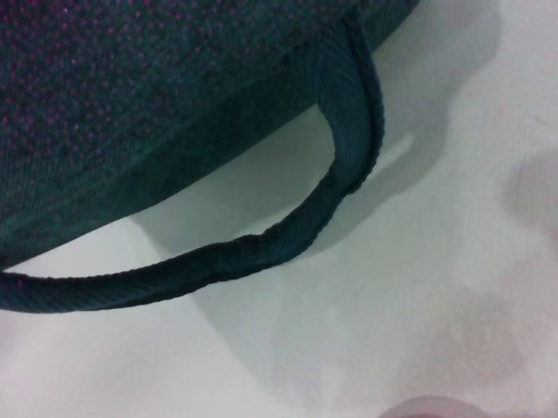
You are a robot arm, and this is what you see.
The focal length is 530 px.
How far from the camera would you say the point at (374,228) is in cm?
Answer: 22.4
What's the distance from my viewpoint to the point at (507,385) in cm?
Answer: 19.8
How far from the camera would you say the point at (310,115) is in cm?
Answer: 25.0
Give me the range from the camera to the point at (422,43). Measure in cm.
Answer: 24.5
